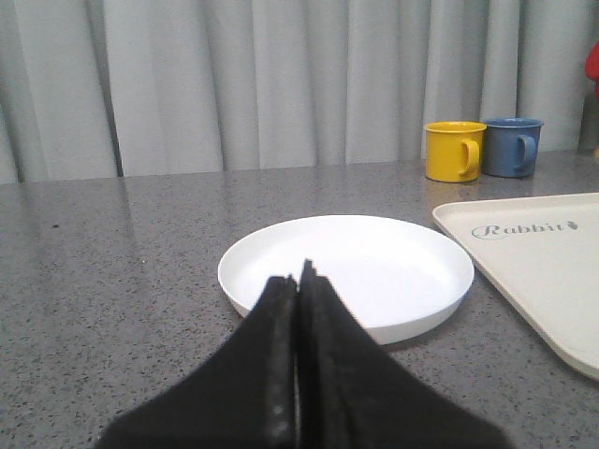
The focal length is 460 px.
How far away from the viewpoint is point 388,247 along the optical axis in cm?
40.6

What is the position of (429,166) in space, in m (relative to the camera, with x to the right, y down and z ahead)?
(0.174, -0.050, 0.620)

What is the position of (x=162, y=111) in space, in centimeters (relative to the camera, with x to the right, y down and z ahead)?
(-20.6, -13.8, 68.9)

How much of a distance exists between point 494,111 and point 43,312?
26.01 inches

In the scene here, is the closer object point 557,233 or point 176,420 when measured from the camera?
point 176,420

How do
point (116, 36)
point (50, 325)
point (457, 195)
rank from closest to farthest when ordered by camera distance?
point (50, 325)
point (457, 195)
point (116, 36)

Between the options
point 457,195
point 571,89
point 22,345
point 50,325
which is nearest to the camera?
point 22,345

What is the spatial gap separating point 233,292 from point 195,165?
1.405ft

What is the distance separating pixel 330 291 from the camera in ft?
0.357

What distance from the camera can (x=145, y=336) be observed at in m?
0.300

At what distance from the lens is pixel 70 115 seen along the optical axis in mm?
684

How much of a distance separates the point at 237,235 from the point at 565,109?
0.578m

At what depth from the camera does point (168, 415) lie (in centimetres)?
5.9

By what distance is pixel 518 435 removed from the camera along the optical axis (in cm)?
20.9

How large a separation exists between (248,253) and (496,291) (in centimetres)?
19.3

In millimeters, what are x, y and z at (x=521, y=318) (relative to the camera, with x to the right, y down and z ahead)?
(142, 74, 296)

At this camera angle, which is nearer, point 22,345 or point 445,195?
point 22,345

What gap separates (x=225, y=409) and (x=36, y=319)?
0.325 meters

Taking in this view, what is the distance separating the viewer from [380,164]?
0.719m

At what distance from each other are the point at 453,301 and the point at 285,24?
0.507 m

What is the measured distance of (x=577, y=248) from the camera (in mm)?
378

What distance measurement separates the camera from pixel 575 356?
0.242 m

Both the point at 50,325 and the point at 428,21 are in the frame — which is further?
the point at 428,21
